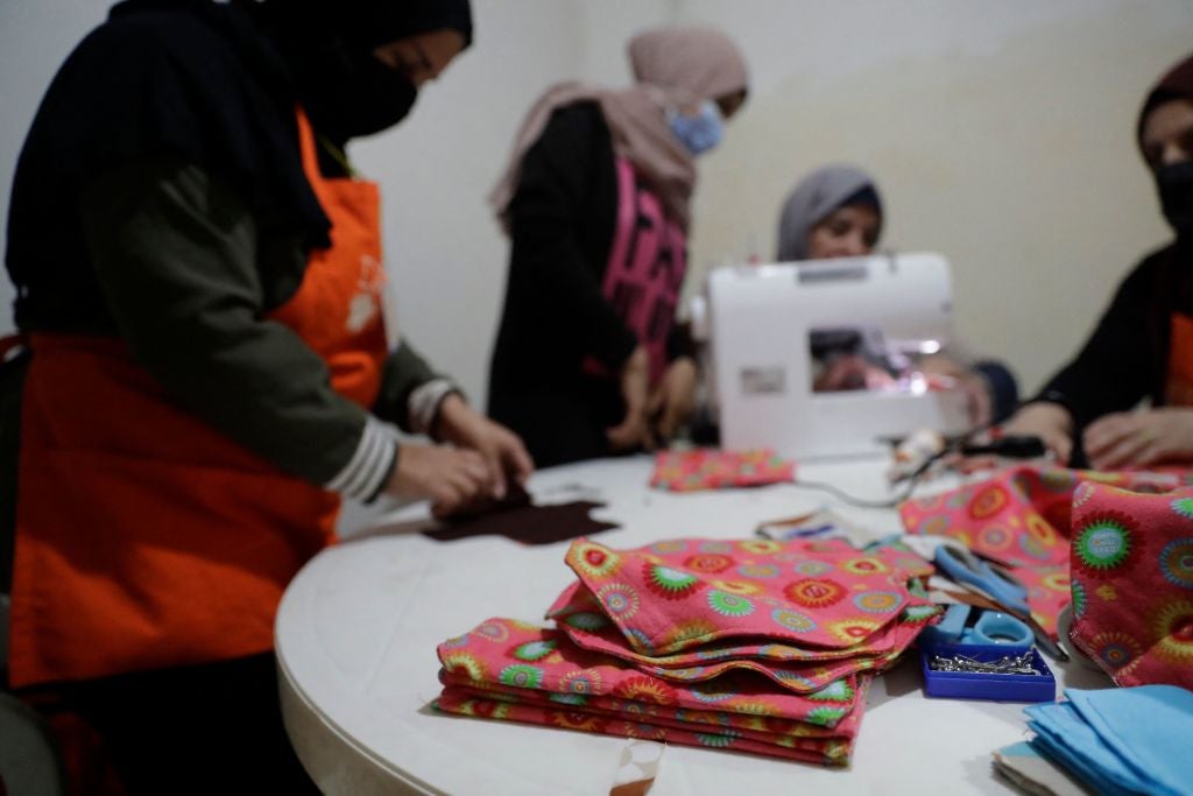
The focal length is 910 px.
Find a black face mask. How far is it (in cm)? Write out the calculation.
Location: (353, 93)
Edges: (296, 82), (413, 105)
Size in pixels = √((413 − 296)² + (105 − 82)²) = 119 px
Actual size ≈ 12.0 cm
Depth = focal length × actual size / size in pixels = 910 × 12.0 / 119 = 91.8 cm
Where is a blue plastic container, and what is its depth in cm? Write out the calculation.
Location: (983, 680)
Edges: (924, 667), (1054, 685)
Size in pixels = √((1054 − 924)² + (685 − 667)²) = 131 px
Actual size ≈ 7.9 cm
Depth = focal length × actual size / size in pixels = 910 × 7.9 / 131 = 54.9 cm
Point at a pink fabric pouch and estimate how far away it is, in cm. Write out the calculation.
Location: (641, 698)
Edges: (444, 666), (855, 731)
Size in pixels = √((855 − 444)² + (731 − 666)²) = 416 px
Actual size ≈ 23.6 cm
Depth = focal length × actual size / size in pixels = 910 × 23.6 / 416 = 51.6 cm
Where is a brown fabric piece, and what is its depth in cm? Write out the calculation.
Location: (527, 523)
Edges: (424, 533), (619, 526)
Size in pixels = √((619 − 424)² + (533 − 526)²) = 195 px
Actual size ≈ 19.9 cm
Depth = focal length × actual size / size in pixels = 910 × 19.9 / 195 = 92.9 cm
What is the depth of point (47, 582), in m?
0.710
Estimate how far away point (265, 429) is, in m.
0.764
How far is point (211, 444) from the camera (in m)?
0.788
